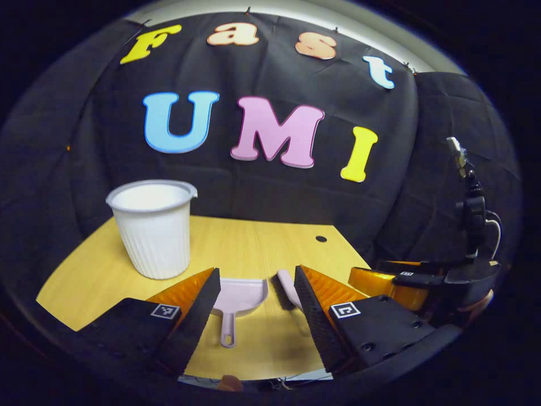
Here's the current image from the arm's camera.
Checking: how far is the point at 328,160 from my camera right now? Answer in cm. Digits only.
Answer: 54.6
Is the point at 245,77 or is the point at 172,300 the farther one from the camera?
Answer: point at 245,77
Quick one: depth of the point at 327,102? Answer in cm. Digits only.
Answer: 44.7
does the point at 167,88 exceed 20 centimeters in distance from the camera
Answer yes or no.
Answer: yes
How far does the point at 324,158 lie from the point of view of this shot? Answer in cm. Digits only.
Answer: 54.0
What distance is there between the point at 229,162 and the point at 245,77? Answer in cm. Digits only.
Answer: 29.6
